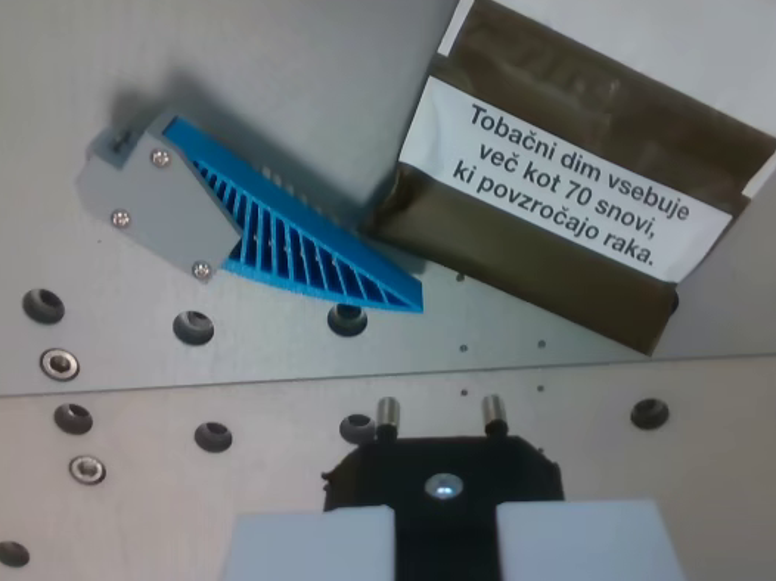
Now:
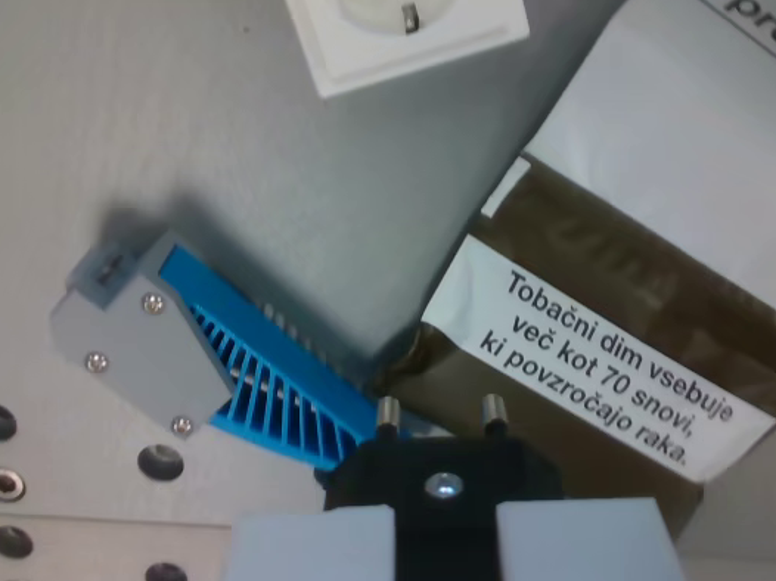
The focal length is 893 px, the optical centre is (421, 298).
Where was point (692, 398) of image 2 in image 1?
[650, 202]
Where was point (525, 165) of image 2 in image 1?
[470, 1]
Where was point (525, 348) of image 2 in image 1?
[494, 173]
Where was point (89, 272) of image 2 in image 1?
[105, 143]
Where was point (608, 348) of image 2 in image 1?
[568, 165]
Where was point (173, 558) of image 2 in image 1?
[216, 418]
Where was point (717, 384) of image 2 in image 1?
[671, 186]
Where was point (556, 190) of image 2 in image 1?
[500, 21]
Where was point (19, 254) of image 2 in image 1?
[45, 146]
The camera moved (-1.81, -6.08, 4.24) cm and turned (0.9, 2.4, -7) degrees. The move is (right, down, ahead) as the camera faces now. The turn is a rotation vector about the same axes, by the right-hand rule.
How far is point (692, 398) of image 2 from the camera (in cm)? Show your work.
Match in image 1: (650, 202)
Lens distortion: small
With the camera's turn undone = (650, 202) rotated by (-0.9, -2.4, 7) degrees = (619, 243)
Parallax in y = 243 - 398 = -155 px
Pixels from centre = 243 - 298 = -55 px
Depth = (focal length * move down - pixels from centre * move ahead) / parallax = (893 * (-6.08) - (-55) * 4.24) / (-155) = (-5429.44 - (-233.2)) / (-155) = -5196.24 / (-155) = 33.5 cm
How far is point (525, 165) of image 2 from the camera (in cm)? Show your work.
Match in image 1: (470, 1)
Lens distortion: small
With the camera's turn undone = (470, 1) rotated by (-0.9, -2.4, 7) degrees = (467, 23)
Parallax in y = 23 - 165 = -142 px
Pixels from centre = 23 - 298 = -275 px
Depth = (focal length * move down - pixels from centre * move ahead) / parallax = (893 * (-6.08) - (-275) * 4.24) / (-142) = (-5429.44 - (-1166)) / (-142) = -4263.44 / (-142) = 30.0 cm
